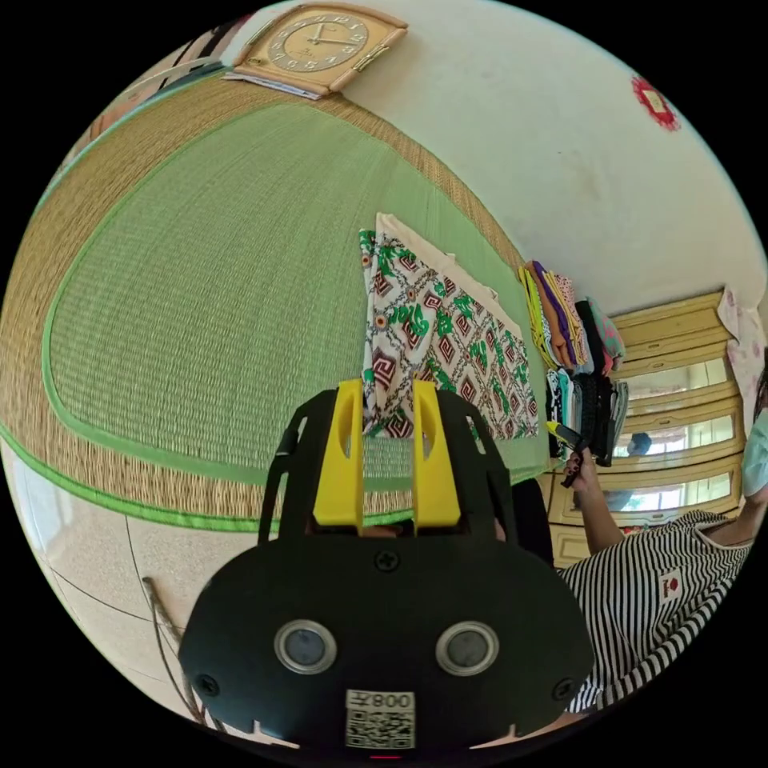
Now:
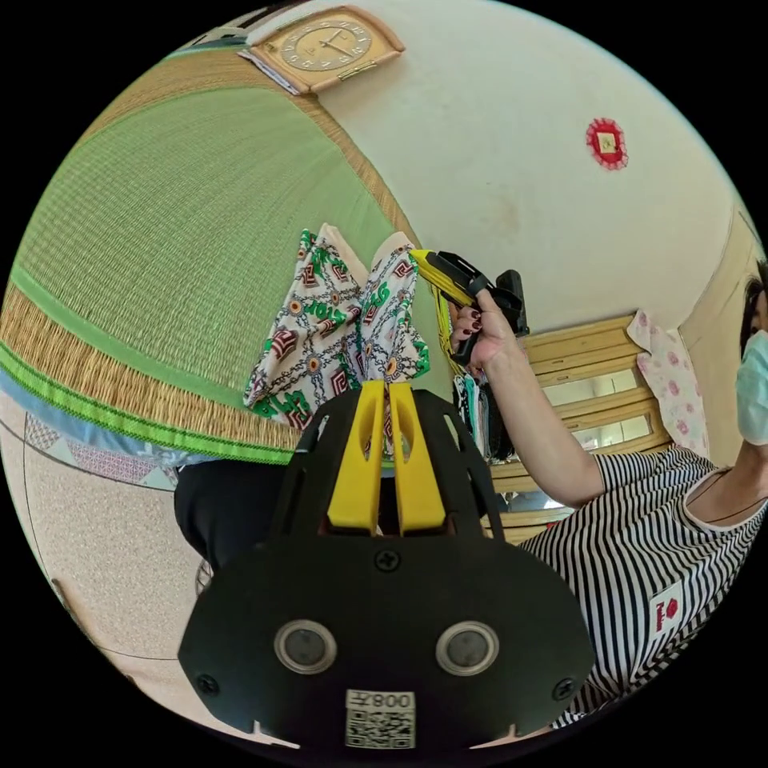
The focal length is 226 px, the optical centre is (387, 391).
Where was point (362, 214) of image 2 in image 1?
[435, 208]
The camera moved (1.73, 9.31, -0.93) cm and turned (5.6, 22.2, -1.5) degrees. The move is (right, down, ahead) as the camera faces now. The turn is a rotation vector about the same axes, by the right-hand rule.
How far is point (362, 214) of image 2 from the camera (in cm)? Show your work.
Same point in image 1: (435, 208)
Lens distortion: too large to triangulate
Depth by eye ≈ 57.8 cm
